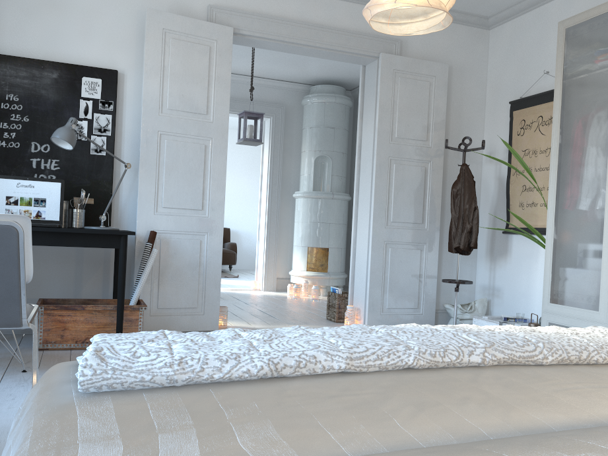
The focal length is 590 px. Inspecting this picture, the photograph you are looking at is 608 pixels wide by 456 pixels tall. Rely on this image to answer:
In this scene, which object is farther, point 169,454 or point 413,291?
point 413,291

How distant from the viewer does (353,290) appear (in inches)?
208

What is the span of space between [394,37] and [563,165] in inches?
93.7

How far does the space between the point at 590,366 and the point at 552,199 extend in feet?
8.54

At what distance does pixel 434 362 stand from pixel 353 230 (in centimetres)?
421

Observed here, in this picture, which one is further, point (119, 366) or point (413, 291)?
point (413, 291)

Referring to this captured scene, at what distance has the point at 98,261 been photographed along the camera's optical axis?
167 inches

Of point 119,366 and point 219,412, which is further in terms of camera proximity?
point 119,366

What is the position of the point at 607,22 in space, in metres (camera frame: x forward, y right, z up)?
(6.16, 3.14, 2.13)

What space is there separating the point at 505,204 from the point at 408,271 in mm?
1016

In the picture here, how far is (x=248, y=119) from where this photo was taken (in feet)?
19.8

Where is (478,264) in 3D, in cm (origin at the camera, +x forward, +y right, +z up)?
(539, 160, -33)

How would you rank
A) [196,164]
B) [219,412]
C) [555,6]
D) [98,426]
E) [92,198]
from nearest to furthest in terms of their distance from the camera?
[98,426]
[219,412]
[92,198]
[196,164]
[555,6]

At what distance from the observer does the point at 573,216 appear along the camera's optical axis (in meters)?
5.90

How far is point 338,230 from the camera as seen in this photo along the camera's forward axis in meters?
7.57

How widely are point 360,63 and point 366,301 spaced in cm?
208

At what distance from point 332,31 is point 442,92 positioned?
112 centimetres

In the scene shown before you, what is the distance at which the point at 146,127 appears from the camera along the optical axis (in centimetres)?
419

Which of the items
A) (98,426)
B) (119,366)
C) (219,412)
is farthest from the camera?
(119,366)

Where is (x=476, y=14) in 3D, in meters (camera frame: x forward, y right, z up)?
(5.26, 1.53, 1.89)

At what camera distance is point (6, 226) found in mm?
1868

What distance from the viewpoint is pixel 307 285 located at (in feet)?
24.2

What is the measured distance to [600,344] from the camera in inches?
49.7
